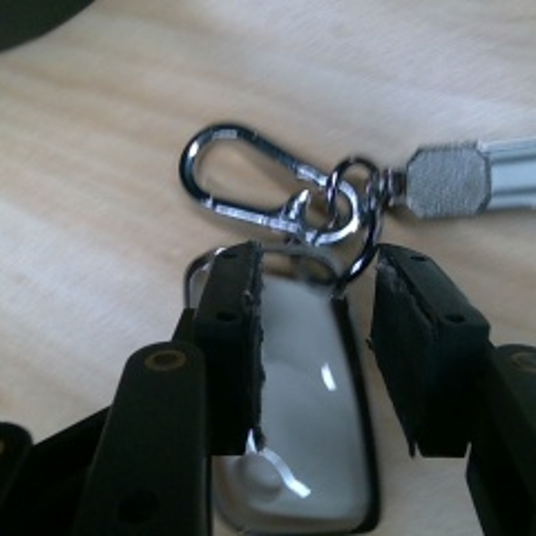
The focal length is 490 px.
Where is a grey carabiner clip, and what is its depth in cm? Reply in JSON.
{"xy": [284, 219], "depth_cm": 11.9}
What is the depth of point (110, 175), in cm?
12.2
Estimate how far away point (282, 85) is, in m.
0.12
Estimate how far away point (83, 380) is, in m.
0.13
